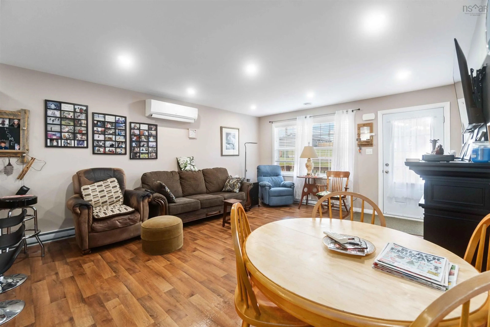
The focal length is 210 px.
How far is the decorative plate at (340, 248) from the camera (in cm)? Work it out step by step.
Edges: (322, 240), (375, 249)
Physical size ≈ 28.7 cm
Apparent size = √((375 - 322)² + (249 - 240)²) = 54 px
Depth = focal length × physical size / apparent size = 210 × 28.7 / 54 = 111.6 cm
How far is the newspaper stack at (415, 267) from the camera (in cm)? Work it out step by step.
Edges: (377, 255), (456, 281)
Physical size ≈ 34.9 cm
Apparent size = √((456 - 377)² + (281 - 255)²) = 83 px
Depth = focal length × physical size / apparent size = 210 × 34.9 / 83 = 88.3 cm
